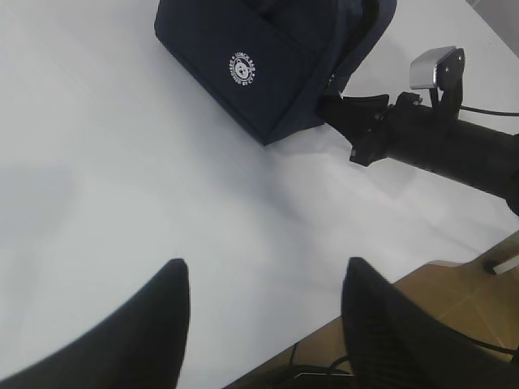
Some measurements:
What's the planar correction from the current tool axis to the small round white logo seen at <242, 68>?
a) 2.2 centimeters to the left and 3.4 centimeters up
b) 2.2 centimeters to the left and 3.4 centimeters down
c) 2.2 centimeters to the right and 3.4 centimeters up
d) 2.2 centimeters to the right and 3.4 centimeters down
a)
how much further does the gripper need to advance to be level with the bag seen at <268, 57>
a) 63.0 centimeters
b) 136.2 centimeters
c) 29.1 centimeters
c)
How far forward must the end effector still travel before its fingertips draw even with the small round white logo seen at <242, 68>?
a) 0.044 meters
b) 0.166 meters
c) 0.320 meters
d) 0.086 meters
c)
